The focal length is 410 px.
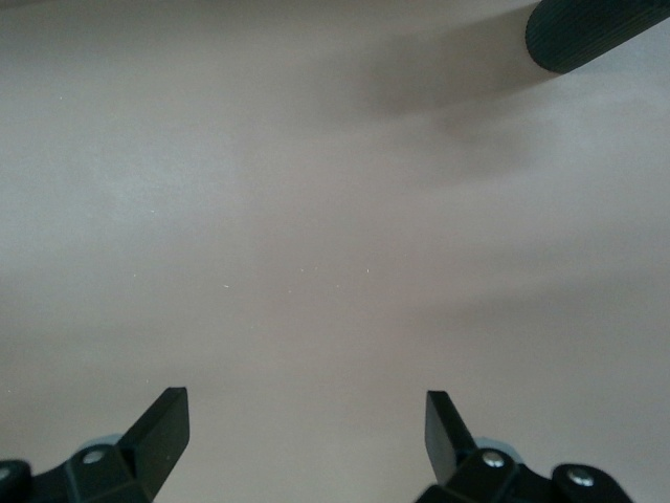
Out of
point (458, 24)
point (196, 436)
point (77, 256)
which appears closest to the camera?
point (458, 24)

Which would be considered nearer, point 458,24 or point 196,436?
point 458,24

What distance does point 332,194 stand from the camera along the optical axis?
0.547 metres

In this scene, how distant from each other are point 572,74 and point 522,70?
0.064 metres

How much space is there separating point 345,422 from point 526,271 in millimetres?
337

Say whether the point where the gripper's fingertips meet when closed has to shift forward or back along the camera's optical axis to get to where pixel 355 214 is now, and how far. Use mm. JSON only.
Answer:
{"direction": "forward", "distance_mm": 387}

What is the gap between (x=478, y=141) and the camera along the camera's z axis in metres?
0.534

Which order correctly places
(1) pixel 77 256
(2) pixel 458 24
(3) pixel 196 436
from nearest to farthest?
1. (2) pixel 458 24
2. (1) pixel 77 256
3. (3) pixel 196 436

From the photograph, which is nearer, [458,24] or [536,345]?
[458,24]

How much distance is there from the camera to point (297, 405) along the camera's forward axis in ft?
1.949

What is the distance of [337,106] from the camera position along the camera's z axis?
530mm

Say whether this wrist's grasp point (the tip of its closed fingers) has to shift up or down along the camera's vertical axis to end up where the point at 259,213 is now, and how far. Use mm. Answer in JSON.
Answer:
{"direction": "up", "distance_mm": 114}

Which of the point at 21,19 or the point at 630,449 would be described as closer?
the point at 21,19

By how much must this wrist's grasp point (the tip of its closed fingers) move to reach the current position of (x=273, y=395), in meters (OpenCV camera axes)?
(-0.083, 0.149, 0.429)

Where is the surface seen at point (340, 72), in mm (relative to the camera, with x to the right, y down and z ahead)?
(4, -234, 524)

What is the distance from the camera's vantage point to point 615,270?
557 millimetres

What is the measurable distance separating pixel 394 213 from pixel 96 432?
54.9 centimetres

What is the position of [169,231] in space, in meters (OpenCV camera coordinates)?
(-0.233, -0.030, 0.558)

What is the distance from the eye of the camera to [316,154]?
1.772ft

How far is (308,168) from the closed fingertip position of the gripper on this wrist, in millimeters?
418

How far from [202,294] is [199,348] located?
0.262 feet

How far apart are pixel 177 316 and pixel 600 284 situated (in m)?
0.598

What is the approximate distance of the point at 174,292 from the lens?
57.1cm

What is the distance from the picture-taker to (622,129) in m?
0.529

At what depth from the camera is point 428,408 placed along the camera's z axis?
142mm

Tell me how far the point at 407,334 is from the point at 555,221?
25.4 cm

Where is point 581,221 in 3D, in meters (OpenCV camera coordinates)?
(0.332, -0.043, 0.548)
